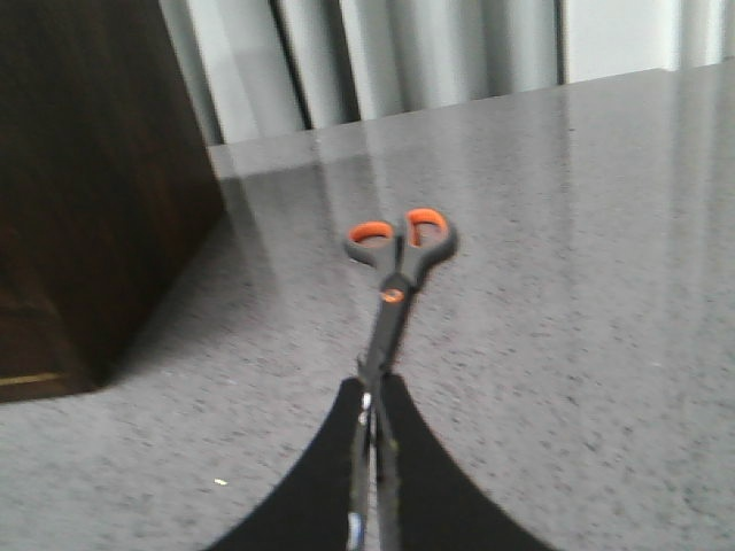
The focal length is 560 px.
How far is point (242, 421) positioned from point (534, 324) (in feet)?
0.49

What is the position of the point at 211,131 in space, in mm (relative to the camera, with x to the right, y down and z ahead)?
(-211, -174, 745)

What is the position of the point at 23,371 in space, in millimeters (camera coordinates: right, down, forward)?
(-182, 56, 297)

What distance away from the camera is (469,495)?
7.2 cm

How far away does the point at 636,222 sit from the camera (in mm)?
365

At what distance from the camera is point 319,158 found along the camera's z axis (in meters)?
0.62

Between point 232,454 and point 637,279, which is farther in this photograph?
point 637,279

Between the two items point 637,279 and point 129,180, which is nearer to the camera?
point 637,279

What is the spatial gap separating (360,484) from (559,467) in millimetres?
155

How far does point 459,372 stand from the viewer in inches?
10.43

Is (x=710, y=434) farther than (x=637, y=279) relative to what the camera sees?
No

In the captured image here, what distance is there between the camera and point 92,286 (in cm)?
30.9

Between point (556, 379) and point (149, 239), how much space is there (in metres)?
0.27

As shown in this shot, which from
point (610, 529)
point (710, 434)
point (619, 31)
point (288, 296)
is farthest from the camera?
point (619, 31)

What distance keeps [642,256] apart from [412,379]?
0.528 feet

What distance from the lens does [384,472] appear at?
85mm

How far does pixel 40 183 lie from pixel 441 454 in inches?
10.63

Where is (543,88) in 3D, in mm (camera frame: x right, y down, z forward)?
(216, -220, 711)

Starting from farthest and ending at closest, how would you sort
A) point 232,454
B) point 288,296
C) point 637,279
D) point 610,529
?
1. point 288,296
2. point 637,279
3. point 232,454
4. point 610,529

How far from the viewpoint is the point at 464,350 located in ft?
0.91

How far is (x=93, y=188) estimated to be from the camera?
321 millimetres

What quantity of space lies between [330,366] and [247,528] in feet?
0.73

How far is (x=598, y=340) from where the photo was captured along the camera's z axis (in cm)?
26.7
